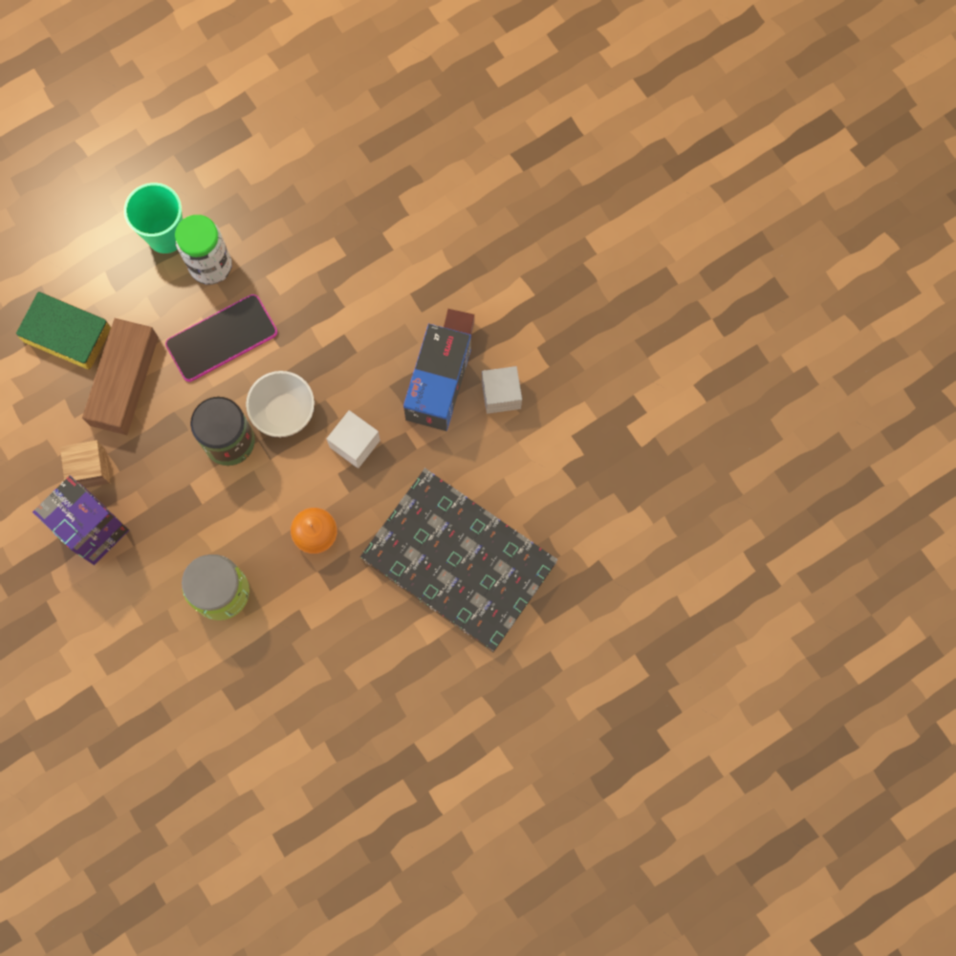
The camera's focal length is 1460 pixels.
[request] how far away is the block at <501, 389> from the sponge at <63, 330>
[reply] Approx. 0.64 m.
[request] From this vantage point, how far off is the box at <437, 377>?
[reply] Approx. 2.05 m.
[request] Judging from the image, how far is the box at <437, 377> from point <246, 304>?
[reply] Approx. 0.32 m.
